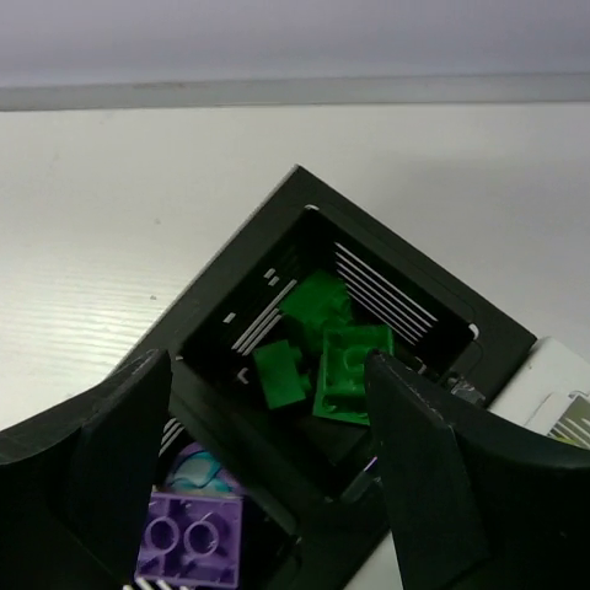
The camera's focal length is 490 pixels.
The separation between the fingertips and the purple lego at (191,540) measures 8.9cm.
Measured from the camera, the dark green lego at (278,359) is 24.3cm away.
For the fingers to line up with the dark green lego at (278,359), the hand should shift 0.6cm to the right.
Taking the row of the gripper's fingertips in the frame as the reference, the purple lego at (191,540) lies below it.
